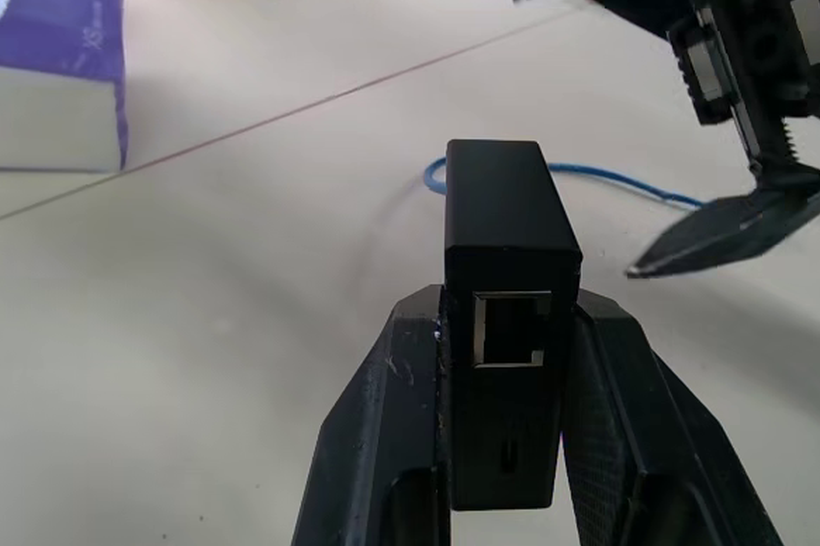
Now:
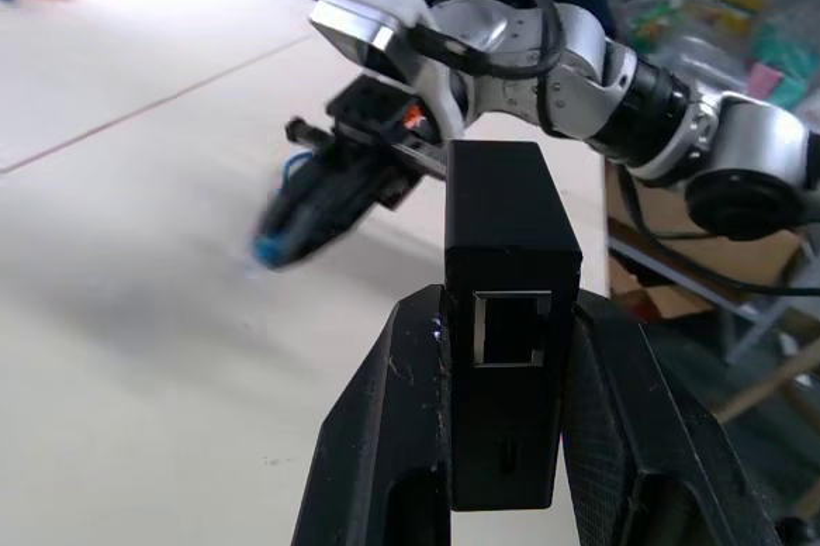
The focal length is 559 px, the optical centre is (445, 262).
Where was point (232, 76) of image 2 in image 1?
[483, 50]
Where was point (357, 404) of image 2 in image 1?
on the gripper
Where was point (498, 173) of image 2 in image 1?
on the gripper
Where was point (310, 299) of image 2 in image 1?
hidden
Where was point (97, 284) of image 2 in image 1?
[360, 228]
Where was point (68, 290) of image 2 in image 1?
[336, 228]
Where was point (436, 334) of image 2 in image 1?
on the gripper
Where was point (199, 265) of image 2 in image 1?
hidden
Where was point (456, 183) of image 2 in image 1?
on the gripper
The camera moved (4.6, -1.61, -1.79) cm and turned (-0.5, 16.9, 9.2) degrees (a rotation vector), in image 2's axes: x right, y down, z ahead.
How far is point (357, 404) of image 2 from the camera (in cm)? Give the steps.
In image 1: it moves with the camera, so can't triangulate
Depth ~ 6.8 cm
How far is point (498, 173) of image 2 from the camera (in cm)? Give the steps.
In image 1: it moves with the camera, so can't triangulate
Depth ~ 10.3 cm
